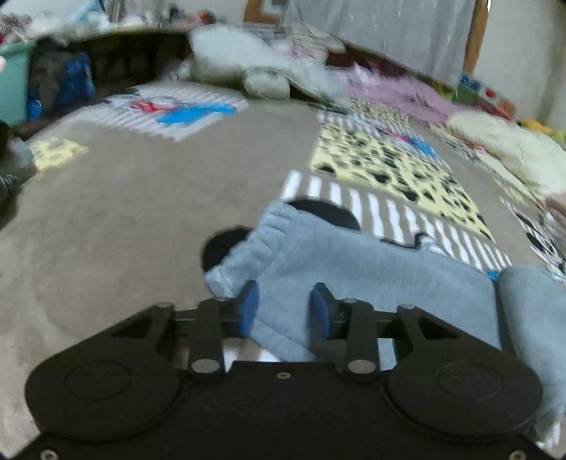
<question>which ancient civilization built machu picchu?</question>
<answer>the inca built machu picchu in the 15th century.</answer>
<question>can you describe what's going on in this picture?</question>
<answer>a black gripper with blue tips is in front of a crumpled grey-blue cloth on a flat brownish surface. the surface has patches of stripes and of black spots on yellow. further back there are more piles of fabric in white and pink, plus some clutter along the edges.</answer>
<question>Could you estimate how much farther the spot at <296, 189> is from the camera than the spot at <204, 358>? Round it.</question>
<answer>by 0.22 m</answer>
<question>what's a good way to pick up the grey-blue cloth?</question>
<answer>pinch a raised fold and lift gently</answer>
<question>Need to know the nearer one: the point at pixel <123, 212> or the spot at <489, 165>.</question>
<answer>Looks like the point at pixel <123, 212>.</answer>
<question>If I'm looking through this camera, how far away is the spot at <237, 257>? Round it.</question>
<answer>That's 0.16 m.</answer>
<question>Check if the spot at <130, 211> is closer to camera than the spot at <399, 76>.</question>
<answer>Yes.</answer>
